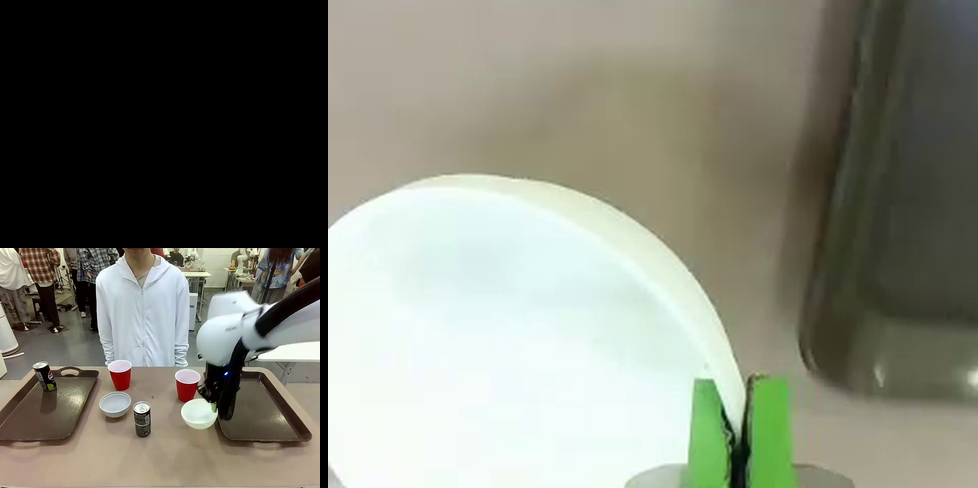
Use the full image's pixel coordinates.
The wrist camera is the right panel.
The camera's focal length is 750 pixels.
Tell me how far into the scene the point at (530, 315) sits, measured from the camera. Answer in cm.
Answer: 17.0 cm
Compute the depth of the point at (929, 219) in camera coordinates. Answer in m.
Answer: 0.241 m
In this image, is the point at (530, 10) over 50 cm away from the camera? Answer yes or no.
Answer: No
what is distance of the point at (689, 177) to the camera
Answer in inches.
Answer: 9.6 in
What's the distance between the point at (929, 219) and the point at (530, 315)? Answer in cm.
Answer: 14.3 cm
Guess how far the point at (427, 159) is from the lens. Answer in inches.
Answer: 9.9 in
